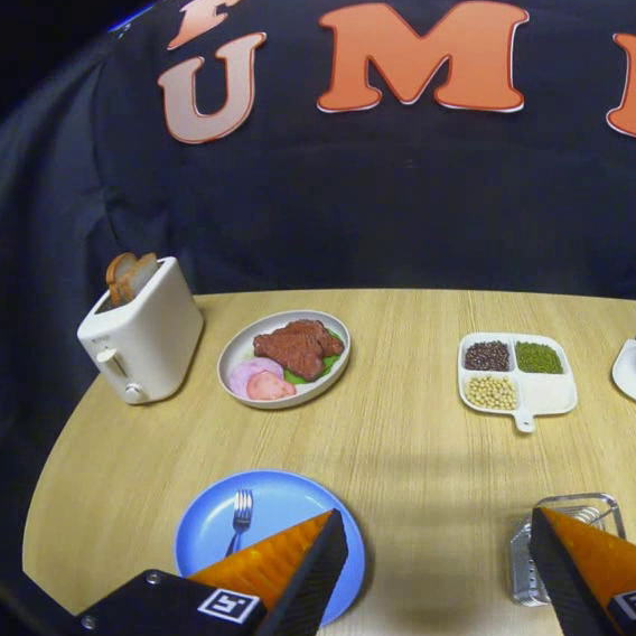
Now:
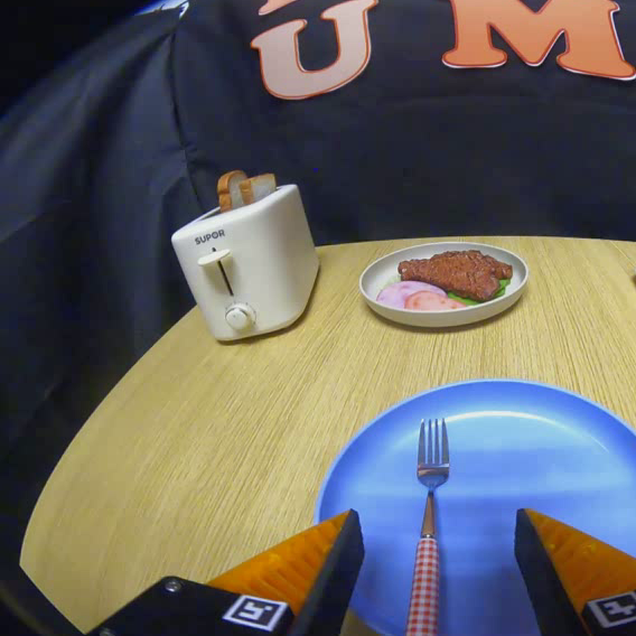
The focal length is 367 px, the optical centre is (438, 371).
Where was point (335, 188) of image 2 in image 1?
[229, 232]
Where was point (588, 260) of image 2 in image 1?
[430, 323]
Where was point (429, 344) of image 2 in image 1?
[260, 421]
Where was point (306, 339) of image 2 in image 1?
[183, 407]
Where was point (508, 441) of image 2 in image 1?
[285, 513]
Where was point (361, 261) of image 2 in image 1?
[232, 327]
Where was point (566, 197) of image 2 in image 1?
[434, 244]
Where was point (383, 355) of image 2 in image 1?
[228, 429]
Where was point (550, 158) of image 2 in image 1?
[419, 206]
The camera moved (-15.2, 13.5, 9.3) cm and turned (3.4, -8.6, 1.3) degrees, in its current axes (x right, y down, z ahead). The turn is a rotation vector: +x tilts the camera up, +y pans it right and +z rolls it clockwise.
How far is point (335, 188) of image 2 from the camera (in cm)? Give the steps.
In image 1: (229, 232)
Lens distortion: too large to triangulate
Estimated depth ≈ 66.0 cm
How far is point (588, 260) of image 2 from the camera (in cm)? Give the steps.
In image 1: (430, 323)
Lens distortion: too large to triangulate
Estimated depth ≈ 50.0 cm
